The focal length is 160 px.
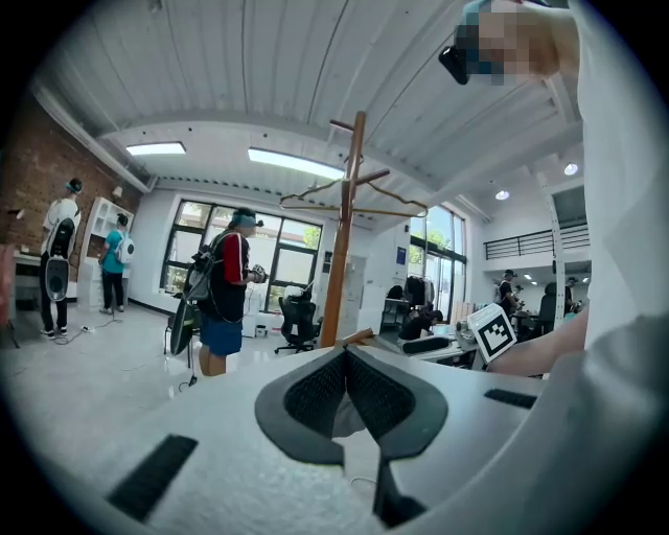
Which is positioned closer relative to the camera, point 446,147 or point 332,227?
point 446,147

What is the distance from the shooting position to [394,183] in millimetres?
2319

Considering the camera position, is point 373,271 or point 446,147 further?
point 373,271

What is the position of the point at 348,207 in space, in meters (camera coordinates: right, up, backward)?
(0.022, 0.130, -0.328)

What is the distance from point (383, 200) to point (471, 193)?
4.413 meters

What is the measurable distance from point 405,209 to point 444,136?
60.69 inches

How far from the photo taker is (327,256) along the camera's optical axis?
3.022 meters

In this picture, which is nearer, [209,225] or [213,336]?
[213,336]

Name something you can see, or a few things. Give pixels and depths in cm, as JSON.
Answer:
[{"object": "rack", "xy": [343, 241], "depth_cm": 34.2}]

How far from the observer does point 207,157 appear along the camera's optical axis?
1.906 meters

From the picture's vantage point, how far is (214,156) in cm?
190.5

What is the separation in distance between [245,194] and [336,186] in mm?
1973

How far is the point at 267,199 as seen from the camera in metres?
3.070

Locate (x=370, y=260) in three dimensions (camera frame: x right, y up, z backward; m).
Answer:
(0.772, 0.160, -3.740)

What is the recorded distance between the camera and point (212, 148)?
1.740m

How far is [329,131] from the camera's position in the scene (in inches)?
59.36

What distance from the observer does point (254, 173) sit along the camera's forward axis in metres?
2.450

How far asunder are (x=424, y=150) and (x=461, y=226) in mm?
5780
